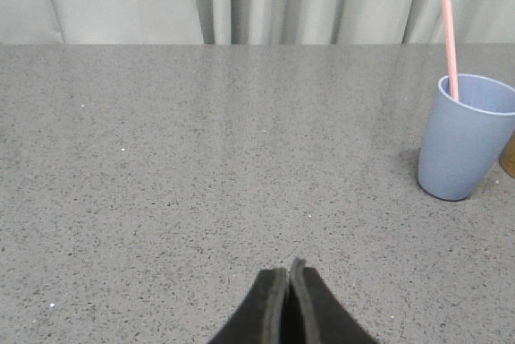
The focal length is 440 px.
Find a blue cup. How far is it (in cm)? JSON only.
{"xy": [469, 130], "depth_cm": 37.7}
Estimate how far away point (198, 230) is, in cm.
36.9
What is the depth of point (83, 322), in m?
0.29
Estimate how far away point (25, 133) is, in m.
0.45
